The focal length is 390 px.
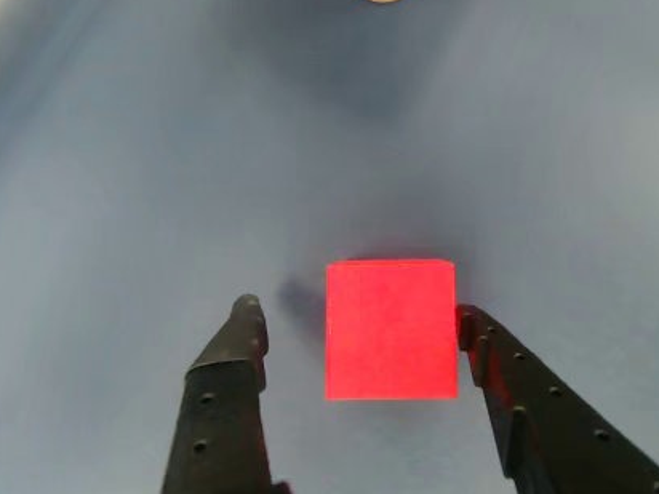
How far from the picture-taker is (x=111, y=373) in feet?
0.54

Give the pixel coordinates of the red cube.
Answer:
[391,328]

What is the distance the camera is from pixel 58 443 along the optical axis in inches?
6.72

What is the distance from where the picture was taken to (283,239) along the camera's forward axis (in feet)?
0.50

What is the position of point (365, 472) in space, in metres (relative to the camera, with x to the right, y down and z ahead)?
(0.014, 0.077, 0.148)

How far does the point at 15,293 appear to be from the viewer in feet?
0.56

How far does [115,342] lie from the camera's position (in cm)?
16.4

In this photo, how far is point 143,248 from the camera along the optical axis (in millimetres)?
161

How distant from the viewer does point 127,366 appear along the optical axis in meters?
0.16

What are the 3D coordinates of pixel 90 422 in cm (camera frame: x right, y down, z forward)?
(-8.5, 6.3, 16.8)

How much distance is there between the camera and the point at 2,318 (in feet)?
0.57
